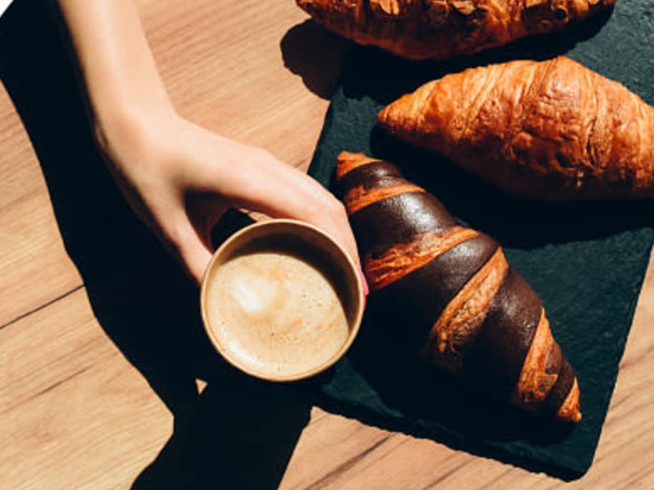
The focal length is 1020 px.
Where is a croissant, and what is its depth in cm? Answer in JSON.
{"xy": [553, 132], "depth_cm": 51.7}
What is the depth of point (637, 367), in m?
0.54
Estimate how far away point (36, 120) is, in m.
0.55
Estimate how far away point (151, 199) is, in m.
0.51
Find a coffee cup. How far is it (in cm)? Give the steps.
Pixel: (282, 300)
Opposite edges: (207, 269), (356, 333)
Apparent size = √((356 - 207)² + (333 - 269)²) = 162 px
Real size ≈ 7.5 cm
Depth = focal length · real size / apparent size = 1020 · 7.5 / 162 = 47.2 cm
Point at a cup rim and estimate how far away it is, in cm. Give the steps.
Pixel: (348, 267)
Opposite edges: (202, 279), (360, 321)
Apparent size = √((360 - 202)² + (321 - 279)²) = 163 px
Real size ≈ 7.3 cm
Depth = focal length · real size / apparent size = 1020 · 7.3 / 163 = 45.7 cm
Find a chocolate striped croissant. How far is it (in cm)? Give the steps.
Pixel: (455, 291)
Opposite edges: (339, 157), (573, 420)
Apparent size = √((573 - 339)² + (420 - 157)²) = 352 px
Real size ≈ 17.6 cm
Depth = focal length · real size / apparent size = 1020 · 17.6 / 352 = 51.0 cm
